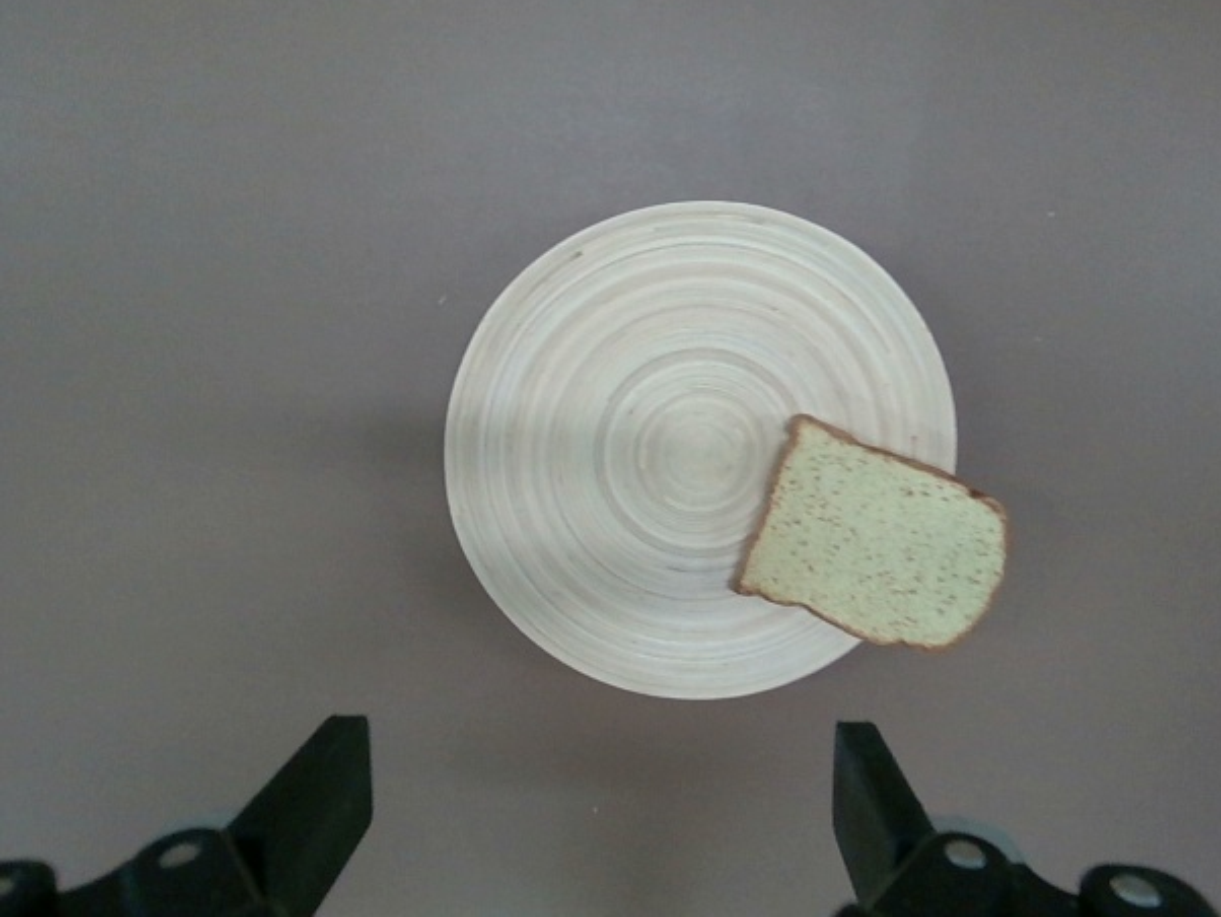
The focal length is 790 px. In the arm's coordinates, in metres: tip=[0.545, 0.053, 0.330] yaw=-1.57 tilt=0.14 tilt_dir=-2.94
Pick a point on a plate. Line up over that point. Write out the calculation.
Plate: at (637, 370)
Going straight down, the gripper lands at: (622, 419)
Error right in the picture ≈ 0.010 m
Error up in the picture ≈ 0.030 m
Picture right, in the arm's axes = (cos(yaw), sin(yaw)) = (cos(-1.57), sin(-1.57)) = (0.001, -1.000)
Picture up, in the arm's axes = (-sin(yaw), cos(yaw)) = (1.000, 0.001)
Move = error right × picture right + error up × picture up = 0.010 × (0.001, -1.000) + 0.030 × (1.000, 0.001) = (0.030, -0.010) m
Target = tip + move = (0.545, 0.053) + (0.030, -0.010) = (0.575, 0.043) m
Distance to move = √(0.030² + (-0.010)²) = 0.032 m
Already lined up (within 0.02 m)? 0.032 ≥ 0.02, so no
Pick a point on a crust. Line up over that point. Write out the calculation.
Crust: at (800, 420)
Going straight down, the gripper lands at: (622, 419)
Error right in the picture ≈ 0.107 m
Error up in the picture ≈ -0.001 m
Picture right, in the arm's axes = (cos(yaw), sin(yaw)) = (cos(-1.57), sin(-1.57)) = (0.001, -1.000)
Picture up, in the arm's axes = (-sin(yaw), cos(yaw)) = (1.000, 0.001)
Move = error right × picture right + error up × picture up = 0.107 × (0.001, -1.000) + (-0.001) × (1.000, 0.001) = (-0.001, -0.107) m
Target = tip + move = (0.545, 0.053) + (-0.001, -0.107) = (0.544, -0.054) m
Distance to move = √((-0.001)² + (-0.107)²) = 0.107 m
Already lined up (within 0.02 m)? 0.107 ≥ 0.02, so no
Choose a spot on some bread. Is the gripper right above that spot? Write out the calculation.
Bread: at (873, 540)
Going straight down, the gripper lands at: (622, 419)
Error right in the picture ≈ 0.147 m
Error up in the picture ≈ -0.069 m
Picture right, in the arm's axes = (cos(yaw), sin(yaw)) = (cos(-1.57), sin(-1.57)) = (0.001, -1.000)
Picture up, in the arm's axes = (-sin(yaw), cos(yaw)) = (1.000, 0.001)
Move = error right × picture right + error up × picture up = 0.147 × (0.001, -1.000) + (-0.069) × (1.000, 0.001) = (-0.069, -0.147) m
Target = tip + move = (0.545, 0.053) + (-0.069, -0.147) = (0.476, -0.094) m
Distance to move = √((-0.069)² + (-0.147)²) = 0.162 m
Lined up (within 0.02 m)? 0.162 ≥ 0.02, so no
